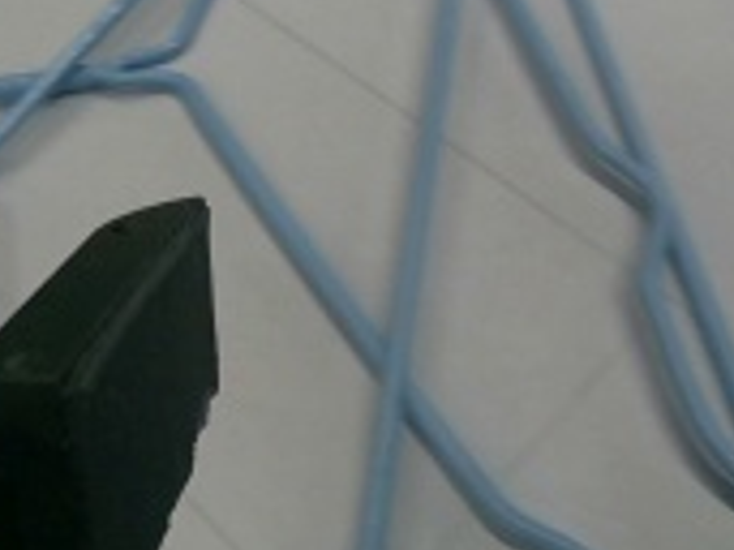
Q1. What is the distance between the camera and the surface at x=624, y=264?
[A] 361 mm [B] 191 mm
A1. [B] 191 mm

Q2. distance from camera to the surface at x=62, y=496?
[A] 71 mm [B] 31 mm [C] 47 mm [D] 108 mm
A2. [A] 71 mm

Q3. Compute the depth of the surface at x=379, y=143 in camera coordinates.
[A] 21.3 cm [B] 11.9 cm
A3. [A] 21.3 cm

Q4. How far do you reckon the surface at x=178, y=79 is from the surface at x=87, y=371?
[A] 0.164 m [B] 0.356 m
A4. [A] 0.164 m

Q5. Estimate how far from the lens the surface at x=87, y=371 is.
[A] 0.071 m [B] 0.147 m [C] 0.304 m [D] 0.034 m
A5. [A] 0.071 m

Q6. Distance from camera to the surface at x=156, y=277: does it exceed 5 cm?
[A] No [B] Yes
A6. [B] Yes

